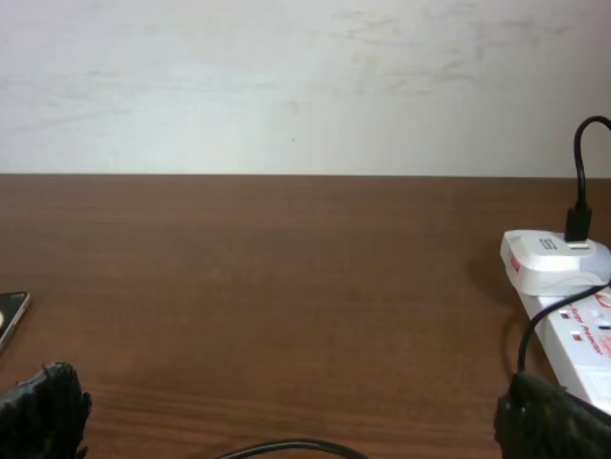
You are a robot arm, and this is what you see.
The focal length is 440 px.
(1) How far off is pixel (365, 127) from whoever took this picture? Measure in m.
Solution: about 0.592 metres
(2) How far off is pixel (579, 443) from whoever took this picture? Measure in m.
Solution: about 0.071 metres
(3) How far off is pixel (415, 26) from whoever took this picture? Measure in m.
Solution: about 0.527 metres
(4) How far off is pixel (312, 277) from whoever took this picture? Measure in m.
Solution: about 0.422 metres
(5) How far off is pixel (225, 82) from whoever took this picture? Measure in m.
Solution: about 0.582 metres
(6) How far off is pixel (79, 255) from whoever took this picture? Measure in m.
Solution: about 0.469 metres
